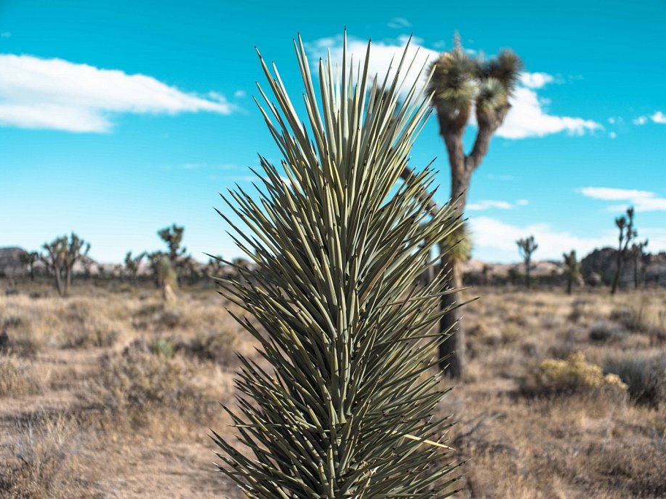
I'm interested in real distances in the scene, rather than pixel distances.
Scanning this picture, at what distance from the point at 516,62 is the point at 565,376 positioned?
8.90 meters

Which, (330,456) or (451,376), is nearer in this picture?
(330,456)

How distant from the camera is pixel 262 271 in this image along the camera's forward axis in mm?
1882

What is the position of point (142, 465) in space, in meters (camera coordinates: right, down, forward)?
(-2.44, 2.75, 6.29)

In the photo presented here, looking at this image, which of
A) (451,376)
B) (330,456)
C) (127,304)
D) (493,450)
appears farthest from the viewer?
(127,304)

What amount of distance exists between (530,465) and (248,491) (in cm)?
619

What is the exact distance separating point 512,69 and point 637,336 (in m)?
9.23

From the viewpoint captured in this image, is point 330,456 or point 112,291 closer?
point 330,456

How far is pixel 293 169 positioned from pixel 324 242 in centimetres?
27

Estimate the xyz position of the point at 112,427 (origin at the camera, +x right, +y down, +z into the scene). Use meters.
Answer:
(-3.27, 2.65, 7.32)

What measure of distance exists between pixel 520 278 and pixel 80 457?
68.9 m

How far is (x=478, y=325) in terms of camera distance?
18.9 m

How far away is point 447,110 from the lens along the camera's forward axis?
42.6 feet

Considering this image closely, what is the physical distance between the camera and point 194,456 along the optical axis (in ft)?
22.6

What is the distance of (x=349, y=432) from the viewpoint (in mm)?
1620

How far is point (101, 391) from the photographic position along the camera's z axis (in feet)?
27.0

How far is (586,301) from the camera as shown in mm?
30993

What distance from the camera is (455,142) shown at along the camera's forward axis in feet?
43.3

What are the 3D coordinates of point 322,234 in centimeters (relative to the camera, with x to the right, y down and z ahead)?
(-4, -5, 168)

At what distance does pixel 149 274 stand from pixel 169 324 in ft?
191

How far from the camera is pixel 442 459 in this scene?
6722 mm

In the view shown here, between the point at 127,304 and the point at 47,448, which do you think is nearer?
the point at 47,448

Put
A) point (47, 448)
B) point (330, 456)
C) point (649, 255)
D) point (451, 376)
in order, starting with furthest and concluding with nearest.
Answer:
1. point (649, 255)
2. point (451, 376)
3. point (47, 448)
4. point (330, 456)
